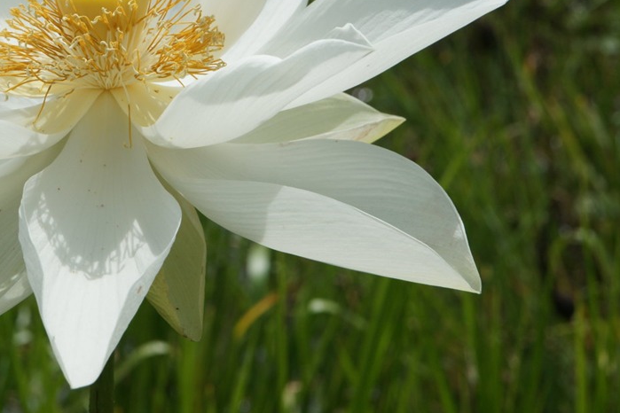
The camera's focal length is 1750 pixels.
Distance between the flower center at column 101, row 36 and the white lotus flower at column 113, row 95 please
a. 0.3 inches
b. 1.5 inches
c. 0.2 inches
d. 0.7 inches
d.
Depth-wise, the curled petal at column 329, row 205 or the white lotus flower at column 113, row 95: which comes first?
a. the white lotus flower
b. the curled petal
b.
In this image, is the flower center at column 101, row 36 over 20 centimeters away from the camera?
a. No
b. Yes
b.
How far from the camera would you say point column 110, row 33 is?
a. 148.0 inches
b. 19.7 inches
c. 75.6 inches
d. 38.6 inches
b.
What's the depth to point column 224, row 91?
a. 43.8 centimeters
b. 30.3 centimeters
a.
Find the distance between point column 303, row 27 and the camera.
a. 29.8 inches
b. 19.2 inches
b.
